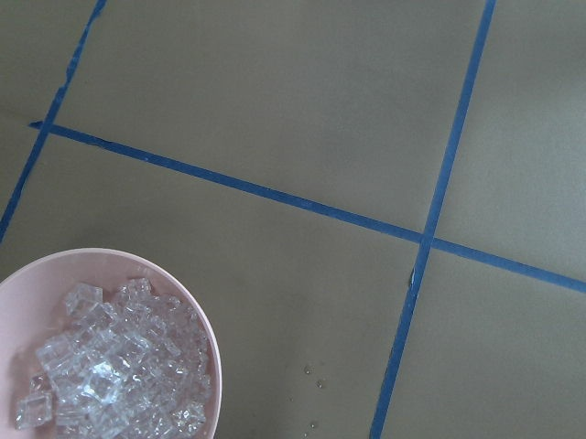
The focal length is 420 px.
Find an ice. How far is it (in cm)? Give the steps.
Position in the image: (33, 409)
Opposite edges: (16, 411), (50, 411)
Apparent size = 50 - 16 = 34 px
Physical size ~ 2.9 cm
Distance from the camera = focal length * physical size / apparent size = 420 * 2.9 / 34 = 35.8 cm
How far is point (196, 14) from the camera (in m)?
0.46
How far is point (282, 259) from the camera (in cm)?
40.8
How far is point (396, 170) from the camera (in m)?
0.42
